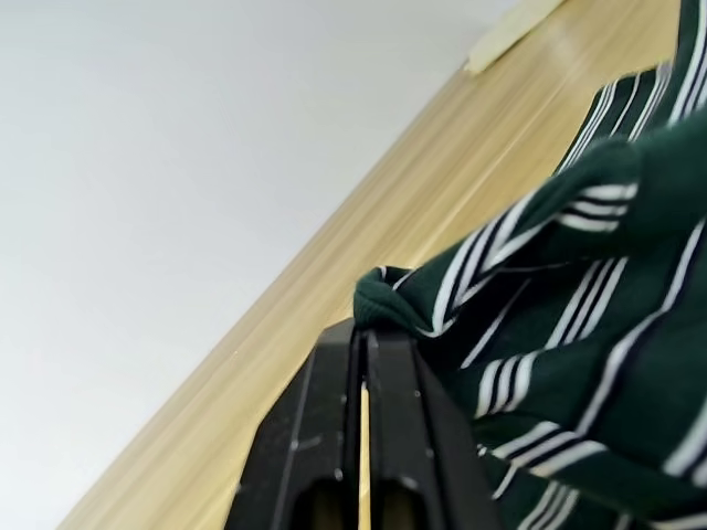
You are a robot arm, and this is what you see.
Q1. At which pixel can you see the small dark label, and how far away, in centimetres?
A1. not in frame

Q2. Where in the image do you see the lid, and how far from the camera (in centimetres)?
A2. can't see any lid

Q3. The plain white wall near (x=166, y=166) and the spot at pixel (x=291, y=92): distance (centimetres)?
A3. about 21.2 centimeters

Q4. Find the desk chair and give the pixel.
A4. not in the image

